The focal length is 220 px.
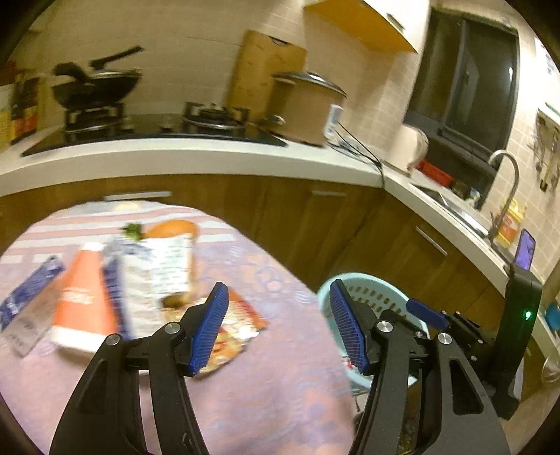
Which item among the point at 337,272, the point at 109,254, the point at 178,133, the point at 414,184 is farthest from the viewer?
the point at 337,272

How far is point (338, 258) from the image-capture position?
2.869ft

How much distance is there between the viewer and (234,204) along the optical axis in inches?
19.32

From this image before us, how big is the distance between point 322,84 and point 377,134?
2.278ft

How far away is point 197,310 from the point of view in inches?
3.66

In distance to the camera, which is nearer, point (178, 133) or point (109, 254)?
point (109, 254)

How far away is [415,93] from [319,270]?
136.5 cm

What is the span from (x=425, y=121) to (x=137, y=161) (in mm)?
1447

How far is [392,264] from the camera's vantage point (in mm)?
693

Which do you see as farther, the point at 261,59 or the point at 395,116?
the point at 395,116

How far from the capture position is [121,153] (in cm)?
28.4

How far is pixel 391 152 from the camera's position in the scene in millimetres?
894

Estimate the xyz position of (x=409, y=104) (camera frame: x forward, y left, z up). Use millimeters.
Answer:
(1084, -891, 875)

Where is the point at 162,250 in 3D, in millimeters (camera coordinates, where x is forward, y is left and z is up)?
(225, 138, -21)

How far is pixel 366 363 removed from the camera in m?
0.06

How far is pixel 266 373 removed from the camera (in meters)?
0.19

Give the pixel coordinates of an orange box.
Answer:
[82, 305]

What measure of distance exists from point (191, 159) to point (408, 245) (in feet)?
2.25
